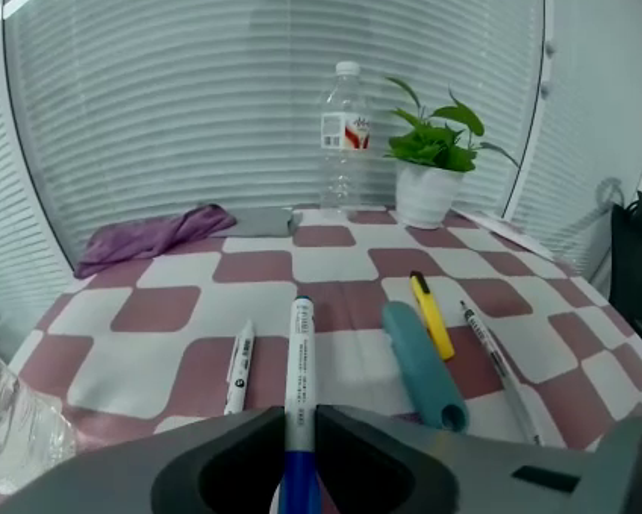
Operator: How much distance separates the camera from the white pen seen at [241, 369]?
(A) 4.6 cm
(B) 12.8 cm
(C) 9.1 cm
(D) 6.4 cm
Robot: B
Operator: Q: distance between the spot at pixel [191, 191] and the spot at pixel [497, 361]?
(A) 98.0 cm
(B) 50.6 cm
(C) 26.1 cm
(D) 189.9 cm
Robot: B
Operator: Which has the larger depth value, the marker seen at [300, 357] or the spot at pixel [427, 269]?
(A) the spot at pixel [427, 269]
(B) the marker seen at [300, 357]
Robot: A
Operator: i need the depth for the spot at pixel [400, 360]
(A) 5.4 cm
(B) 14.4 cm
(C) 8.8 cm
(D) 3.3 cm
Robot: B
Operator: Could you tell me how far apart the table seen at [176, 310] and the white pen seen at [241, 369] really are?
(A) 10.3 cm
(B) 14.8 cm
Robot: A
Operator: Give me the depth of the spot at pixel [497, 361].
(A) 32.0 cm
(B) 6.7 cm
(C) 14.6 cm
Robot: C
Operator: How far does the camera sit from the table seen at [176, 310]?
(A) 18.3 cm
(B) 28.5 cm
(C) 44.6 cm
Robot: A
